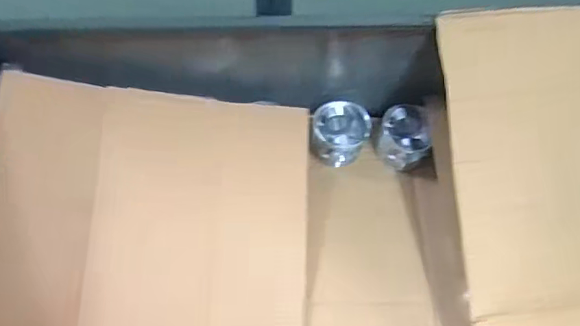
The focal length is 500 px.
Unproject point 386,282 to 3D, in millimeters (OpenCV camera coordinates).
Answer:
(150, 185, 770)

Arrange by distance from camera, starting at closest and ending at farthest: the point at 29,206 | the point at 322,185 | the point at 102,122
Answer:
the point at 29,206, the point at 102,122, the point at 322,185

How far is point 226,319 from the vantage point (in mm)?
711

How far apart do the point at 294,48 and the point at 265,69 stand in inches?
2.44

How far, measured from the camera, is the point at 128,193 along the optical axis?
2.359 ft

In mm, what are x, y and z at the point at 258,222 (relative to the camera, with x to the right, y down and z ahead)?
(-48, 91, 758)

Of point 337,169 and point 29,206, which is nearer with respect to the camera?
point 29,206

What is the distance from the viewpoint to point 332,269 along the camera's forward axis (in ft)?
2.552

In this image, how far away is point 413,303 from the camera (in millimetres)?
750

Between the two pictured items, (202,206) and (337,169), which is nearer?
(202,206)

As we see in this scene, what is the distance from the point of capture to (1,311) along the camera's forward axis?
608 millimetres

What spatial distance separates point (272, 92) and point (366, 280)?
34.5cm

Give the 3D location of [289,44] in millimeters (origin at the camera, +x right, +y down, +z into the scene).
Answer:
(-1, -191, 799)

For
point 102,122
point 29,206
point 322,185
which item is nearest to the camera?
point 29,206

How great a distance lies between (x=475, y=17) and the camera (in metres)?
0.732

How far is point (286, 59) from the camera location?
0.812 m

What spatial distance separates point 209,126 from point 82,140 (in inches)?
7.37

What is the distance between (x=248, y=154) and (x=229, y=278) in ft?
0.633

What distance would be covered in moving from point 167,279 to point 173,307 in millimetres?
40

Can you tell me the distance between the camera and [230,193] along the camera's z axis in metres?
0.765

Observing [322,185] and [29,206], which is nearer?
[29,206]

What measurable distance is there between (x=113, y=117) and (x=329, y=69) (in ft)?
1.130

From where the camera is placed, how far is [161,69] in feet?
2.669
